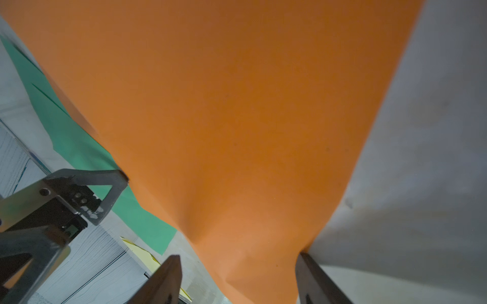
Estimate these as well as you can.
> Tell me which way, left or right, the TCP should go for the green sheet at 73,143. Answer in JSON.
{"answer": "left"}
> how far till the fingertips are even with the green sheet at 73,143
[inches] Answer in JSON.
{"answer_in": 5.7}
